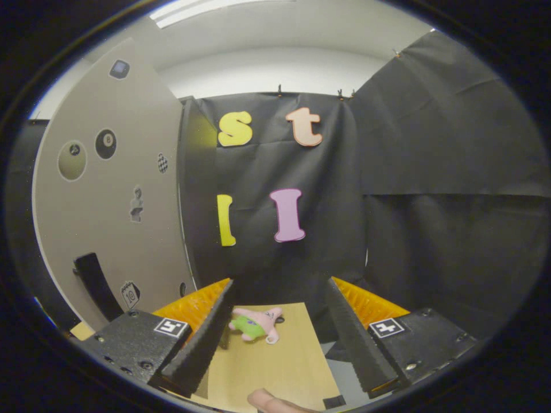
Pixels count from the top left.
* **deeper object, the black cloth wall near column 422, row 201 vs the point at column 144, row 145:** the black cloth wall near column 422, row 201
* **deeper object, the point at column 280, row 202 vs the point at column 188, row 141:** the point at column 280, row 202
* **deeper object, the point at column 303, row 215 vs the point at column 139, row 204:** the point at column 303, row 215
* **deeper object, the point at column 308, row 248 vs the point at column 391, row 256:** the point at column 308, row 248
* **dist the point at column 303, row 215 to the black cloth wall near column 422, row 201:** 23 inches
